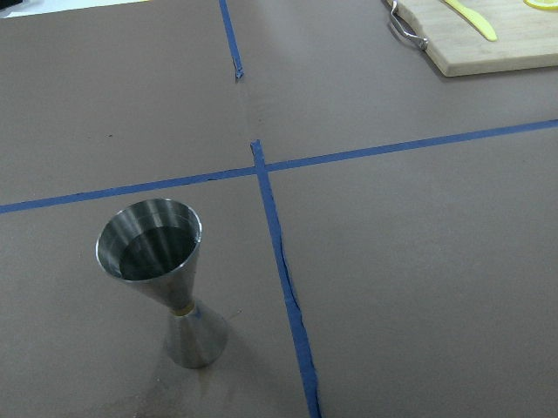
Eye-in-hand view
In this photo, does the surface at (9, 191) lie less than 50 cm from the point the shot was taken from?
Yes.
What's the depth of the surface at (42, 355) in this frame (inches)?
10.7 in.
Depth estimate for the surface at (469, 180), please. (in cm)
36.2 cm.
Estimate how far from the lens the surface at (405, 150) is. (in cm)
39.1 cm.
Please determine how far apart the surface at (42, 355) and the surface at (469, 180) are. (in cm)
36.4 cm.
